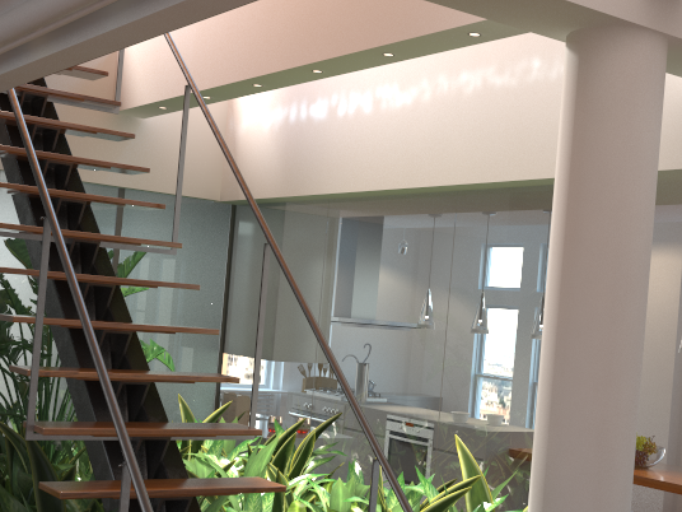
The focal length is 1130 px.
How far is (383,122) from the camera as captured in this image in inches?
233

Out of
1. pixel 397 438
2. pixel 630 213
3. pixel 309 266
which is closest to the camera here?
pixel 630 213

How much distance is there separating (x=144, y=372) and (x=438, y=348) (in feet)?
6.24

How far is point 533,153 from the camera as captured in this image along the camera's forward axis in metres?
4.90

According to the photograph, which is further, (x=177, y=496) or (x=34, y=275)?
(x=34, y=275)

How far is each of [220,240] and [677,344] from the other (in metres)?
4.59

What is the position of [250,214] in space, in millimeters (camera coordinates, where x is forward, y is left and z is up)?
(7383, 580, 264)

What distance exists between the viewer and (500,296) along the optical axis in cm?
521

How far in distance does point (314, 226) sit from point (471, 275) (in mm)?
1518

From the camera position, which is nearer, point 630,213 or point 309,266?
point 630,213

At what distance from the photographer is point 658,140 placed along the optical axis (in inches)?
139

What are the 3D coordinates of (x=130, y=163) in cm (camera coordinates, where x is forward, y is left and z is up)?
(711, 128, 56)

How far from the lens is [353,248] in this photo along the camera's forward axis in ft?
20.7

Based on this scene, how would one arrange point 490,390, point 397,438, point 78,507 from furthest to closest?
point 397,438, point 490,390, point 78,507

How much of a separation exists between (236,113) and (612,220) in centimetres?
428

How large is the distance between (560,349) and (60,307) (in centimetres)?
193

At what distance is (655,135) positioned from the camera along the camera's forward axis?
138 inches

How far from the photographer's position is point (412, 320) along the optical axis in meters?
5.78

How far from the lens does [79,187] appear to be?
16.3ft

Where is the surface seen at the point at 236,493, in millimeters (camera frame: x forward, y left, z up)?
(3734, 344, -781)

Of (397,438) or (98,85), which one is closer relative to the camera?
(397,438)

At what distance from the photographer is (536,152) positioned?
4.88m

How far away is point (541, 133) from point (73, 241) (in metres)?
1.99
